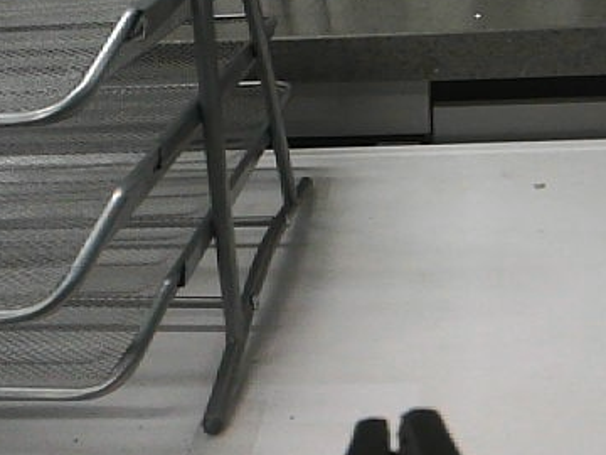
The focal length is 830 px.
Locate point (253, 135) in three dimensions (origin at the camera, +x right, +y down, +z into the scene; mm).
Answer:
(-32, -61, 558)

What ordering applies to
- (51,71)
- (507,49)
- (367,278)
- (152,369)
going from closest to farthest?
1. (51,71)
2. (152,369)
3. (367,278)
4. (507,49)

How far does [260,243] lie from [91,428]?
163mm

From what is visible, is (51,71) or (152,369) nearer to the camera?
(51,71)

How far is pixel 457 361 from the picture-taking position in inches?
16.90

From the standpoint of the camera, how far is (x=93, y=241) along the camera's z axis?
324 mm

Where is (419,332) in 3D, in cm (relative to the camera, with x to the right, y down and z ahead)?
(6.5, 5.9, 45.5)

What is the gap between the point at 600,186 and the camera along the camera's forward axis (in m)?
0.598

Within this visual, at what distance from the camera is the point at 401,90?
676 millimetres

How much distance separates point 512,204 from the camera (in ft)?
1.919

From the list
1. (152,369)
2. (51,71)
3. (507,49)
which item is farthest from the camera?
(507,49)

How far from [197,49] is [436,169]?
29.3 centimetres

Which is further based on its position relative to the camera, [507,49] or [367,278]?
[507,49]

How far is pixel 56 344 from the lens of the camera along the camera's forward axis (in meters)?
0.451

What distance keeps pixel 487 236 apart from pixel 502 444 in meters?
0.203

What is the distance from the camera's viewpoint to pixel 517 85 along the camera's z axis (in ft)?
2.181

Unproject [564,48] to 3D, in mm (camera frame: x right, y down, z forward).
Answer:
(203, -139, 632)

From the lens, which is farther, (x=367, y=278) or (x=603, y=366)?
(x=367, y=278)

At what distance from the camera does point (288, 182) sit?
579 mm

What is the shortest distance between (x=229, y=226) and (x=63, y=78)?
109mm

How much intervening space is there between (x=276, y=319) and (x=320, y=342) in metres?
0.037

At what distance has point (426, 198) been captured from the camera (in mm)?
610

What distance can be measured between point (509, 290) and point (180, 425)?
8.07 inches
